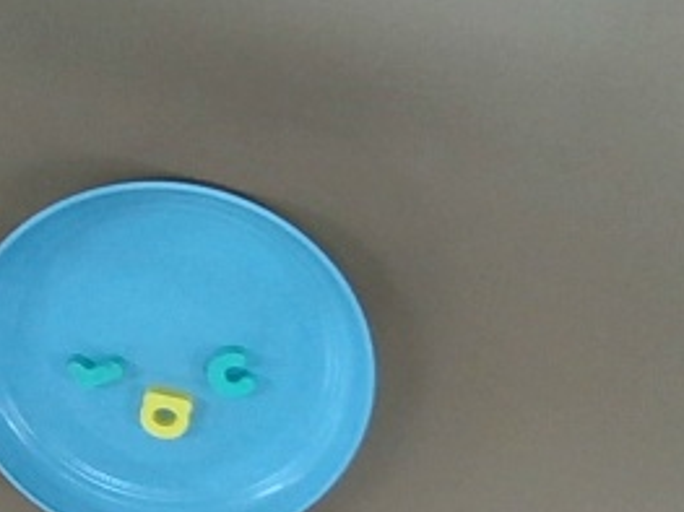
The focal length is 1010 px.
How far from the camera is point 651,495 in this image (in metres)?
0.54

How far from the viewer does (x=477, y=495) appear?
529 millimetres

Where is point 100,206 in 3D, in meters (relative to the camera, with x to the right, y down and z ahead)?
(-0.110, -0.022, 0.452)

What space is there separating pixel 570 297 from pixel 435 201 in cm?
8.2

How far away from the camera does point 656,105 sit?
0.46 metres

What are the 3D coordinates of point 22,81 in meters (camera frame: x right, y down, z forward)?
(-0.140, -0.076, 0.435)

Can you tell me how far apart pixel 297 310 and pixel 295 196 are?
0.06 metres

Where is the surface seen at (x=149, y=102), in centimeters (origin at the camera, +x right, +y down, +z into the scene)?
(-8.5, -6.7, 44.3)

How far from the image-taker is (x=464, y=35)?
44.3 cm

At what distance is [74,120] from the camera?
443 mm

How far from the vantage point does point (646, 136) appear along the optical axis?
464 mm

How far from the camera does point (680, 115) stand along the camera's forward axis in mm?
462

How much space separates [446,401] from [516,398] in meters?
0.03

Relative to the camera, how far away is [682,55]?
0.45m

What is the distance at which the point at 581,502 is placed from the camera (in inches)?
21.05

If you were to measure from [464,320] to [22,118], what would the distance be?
0.23m

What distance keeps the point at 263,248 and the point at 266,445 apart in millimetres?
106

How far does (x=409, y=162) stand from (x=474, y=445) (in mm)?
154
